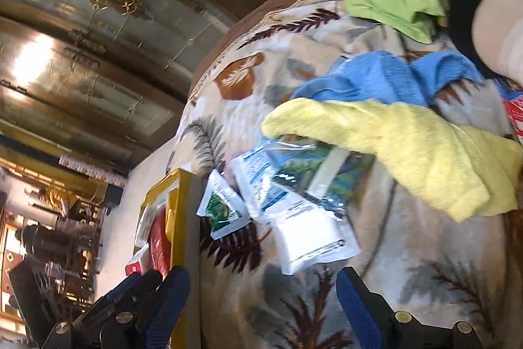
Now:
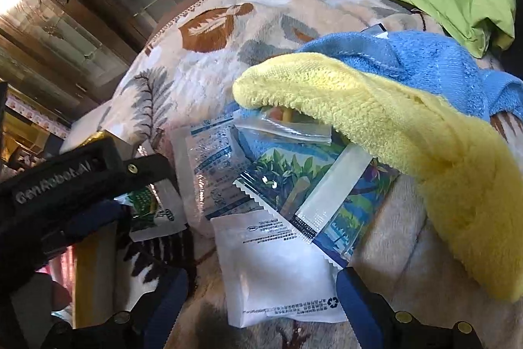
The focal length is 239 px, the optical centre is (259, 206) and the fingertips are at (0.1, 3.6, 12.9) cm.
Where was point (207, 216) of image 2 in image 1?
[263, 208]
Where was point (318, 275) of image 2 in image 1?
[329, 228]
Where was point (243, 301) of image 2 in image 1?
[289, 256]
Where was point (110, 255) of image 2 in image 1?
[196, 255]
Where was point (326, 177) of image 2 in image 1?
[321, 168]
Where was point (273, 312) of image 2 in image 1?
[307, 256]
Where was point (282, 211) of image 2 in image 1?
[299, 193]
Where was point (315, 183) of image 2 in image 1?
[315, 172]
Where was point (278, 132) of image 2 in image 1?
[290, 148]
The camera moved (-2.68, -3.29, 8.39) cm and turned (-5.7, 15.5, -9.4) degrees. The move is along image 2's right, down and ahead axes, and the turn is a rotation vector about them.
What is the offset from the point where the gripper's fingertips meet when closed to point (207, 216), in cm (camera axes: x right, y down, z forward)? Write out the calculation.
Same point in image 1: (263, 208)
Lens distortion: small
Corrected for the turn = (263, 208) rotated by (5.7, -15.5, 9.4) degrees = (199, 179)
Shift in y = 179 - 216 = -37 px
Pixels from centre = 179 - 206 = -27 px
Depth = (focal length · move down - pixels from centre · move ahead) / shift = (239 · (-3.29) - (-27) · 8.39) / (-37) = (-786.31 - (-226.53)) / (-37) = -559.78 / (-37) = 15.1 cm
Right of the camera = (x - centre x) · depth / focal length = (207 - 259) · 15.1 / 239 = -3.3 cm
Down from the camera = (y - centre y) · depth / focal length = (216 - 206) · 15.1 / 239 = 0.6 cm
From the fingertips = (right, down, depth) - fingertips = (-3.3, 0.6, 15.1) - (0.1, 3.6, 12.9) = (-3.4, -3.0, 2.2) cm
Between the fingers? no
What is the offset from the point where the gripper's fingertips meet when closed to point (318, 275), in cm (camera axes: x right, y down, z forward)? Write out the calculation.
Same point in image 1: (329, 228)
Lens distortion: small
Corrected for the turn = (329, 228) rotated by (5.7, -15.5, 9.4) degrees = (260, 209)
Shift in y = 209 - 275 = -66 px
Pixels from centre = 209 - 206 = 3 px
Depth = (focal length · move down - pixels from centre · move ahead) / shift = (239 · (-3.29) - 3 · 8.39) / (-66) = (-786.31 - 25.17) / (-66) = -811.48 / (-66) = 12.3 cm
Right of the camera ≈ 3.2 cm
Down from the camera ≈ 3.7 cm
From the fingertips = (right, down, depth) - fingertips = (3.2, 3.7, 12.3) - (0.1, 3.6, 12.9) = (3.1, 0.1, -0.6) cm
Between the fingers? maybe
